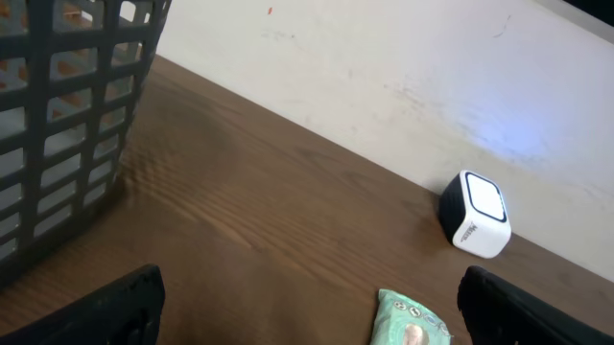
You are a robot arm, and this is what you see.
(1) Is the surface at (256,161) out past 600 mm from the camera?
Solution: No.
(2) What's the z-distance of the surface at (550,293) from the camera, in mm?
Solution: 508 mm.
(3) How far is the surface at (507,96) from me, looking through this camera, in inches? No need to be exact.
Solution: 20 in.
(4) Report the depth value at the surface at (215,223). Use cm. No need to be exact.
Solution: 32 cm.
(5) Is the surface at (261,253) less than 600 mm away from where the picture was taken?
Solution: Yes.
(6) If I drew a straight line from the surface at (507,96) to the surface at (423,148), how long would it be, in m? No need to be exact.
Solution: 0.16 m.
